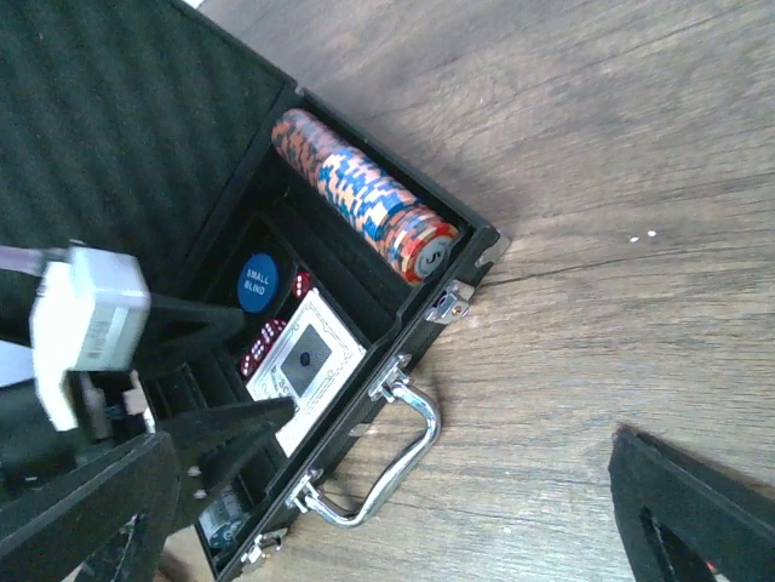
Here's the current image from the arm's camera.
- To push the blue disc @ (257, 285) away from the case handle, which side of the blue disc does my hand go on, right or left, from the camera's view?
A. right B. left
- A
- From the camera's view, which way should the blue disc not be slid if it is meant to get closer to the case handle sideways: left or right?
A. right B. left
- B
